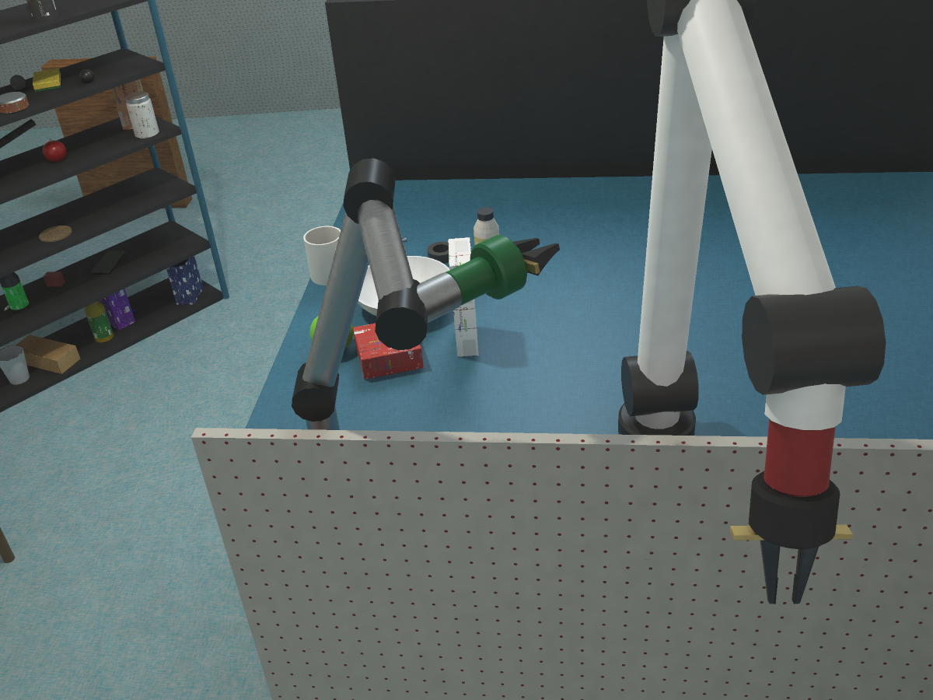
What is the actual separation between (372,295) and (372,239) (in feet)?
2.135

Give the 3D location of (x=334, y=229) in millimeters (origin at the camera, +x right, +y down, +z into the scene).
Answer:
(-251, -229, 1859)

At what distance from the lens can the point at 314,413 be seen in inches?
53.36

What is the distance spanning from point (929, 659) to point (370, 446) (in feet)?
2.949

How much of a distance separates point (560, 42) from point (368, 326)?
2.559 ft

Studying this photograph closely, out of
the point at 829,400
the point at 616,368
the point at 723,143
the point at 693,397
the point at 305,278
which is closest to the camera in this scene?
the point at 829,400

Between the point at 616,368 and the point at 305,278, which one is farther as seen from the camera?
the point at 305,278

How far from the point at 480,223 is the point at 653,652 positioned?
0.811m

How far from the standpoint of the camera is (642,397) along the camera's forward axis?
136.2 cm

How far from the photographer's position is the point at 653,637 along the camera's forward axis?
149.8 centimetres

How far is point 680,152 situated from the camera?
43.64 inches

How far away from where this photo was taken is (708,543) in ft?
4.482

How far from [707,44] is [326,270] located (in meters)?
1.029

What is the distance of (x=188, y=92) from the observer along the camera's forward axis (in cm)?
478.5

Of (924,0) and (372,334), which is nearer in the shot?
(372,334)

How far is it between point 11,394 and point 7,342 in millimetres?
204

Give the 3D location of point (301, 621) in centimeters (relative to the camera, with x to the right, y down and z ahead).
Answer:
(-26.5, 43.5, 156.4)

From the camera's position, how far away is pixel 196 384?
10.045 ft

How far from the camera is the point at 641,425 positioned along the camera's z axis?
1.417m

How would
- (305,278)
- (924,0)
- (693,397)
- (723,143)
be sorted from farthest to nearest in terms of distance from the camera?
1. (305,278)
2. (924,0)
3. (693,397)
4. (723,143)

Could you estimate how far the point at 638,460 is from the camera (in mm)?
1288

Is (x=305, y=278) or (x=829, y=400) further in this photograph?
(x=305, y=278)

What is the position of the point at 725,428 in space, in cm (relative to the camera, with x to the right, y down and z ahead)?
(38.5, 11.7, 145.2)
